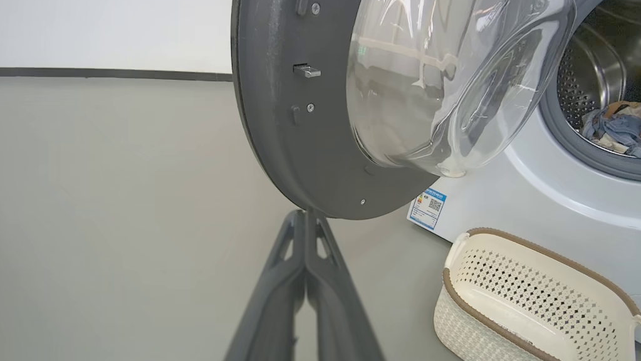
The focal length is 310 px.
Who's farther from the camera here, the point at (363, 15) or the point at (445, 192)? The point at (445, 192)
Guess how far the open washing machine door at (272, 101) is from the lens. 0.214m
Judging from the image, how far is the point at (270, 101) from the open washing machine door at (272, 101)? 0.001m
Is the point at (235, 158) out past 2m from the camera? No
